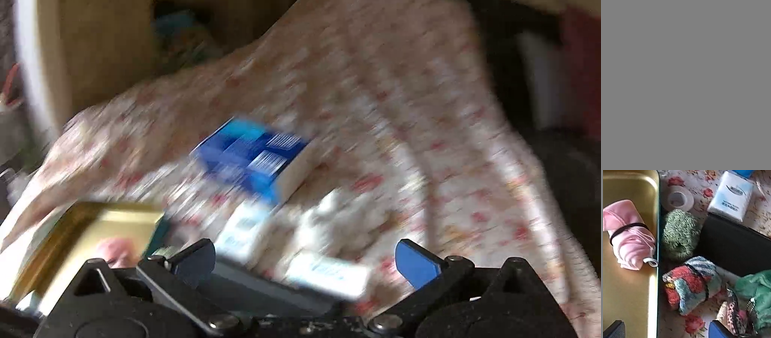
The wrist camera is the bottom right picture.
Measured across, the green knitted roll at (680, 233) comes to 4.5 centimeters.
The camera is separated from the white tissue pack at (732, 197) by 29.3 centimeters.
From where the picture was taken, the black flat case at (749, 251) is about 26.0 centimeters away.
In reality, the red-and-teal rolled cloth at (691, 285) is 6.7 centimeters wide.
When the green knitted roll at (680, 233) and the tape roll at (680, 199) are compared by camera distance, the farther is the tape roll.
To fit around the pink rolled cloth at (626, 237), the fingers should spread 4.7 centimeters.
